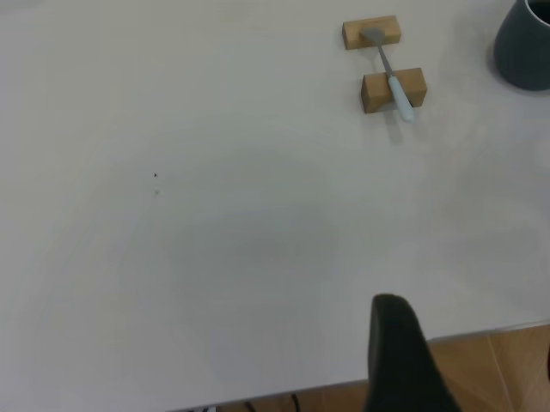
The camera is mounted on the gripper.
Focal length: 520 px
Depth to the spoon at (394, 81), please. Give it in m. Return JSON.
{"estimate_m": 0.535}
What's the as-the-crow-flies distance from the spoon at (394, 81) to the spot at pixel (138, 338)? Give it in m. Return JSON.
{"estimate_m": 0.351}
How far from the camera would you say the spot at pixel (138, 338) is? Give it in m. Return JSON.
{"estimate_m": 0.477}
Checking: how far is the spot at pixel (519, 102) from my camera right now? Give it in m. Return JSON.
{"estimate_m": 0.570}
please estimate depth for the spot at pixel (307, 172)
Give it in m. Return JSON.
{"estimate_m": 0.545}
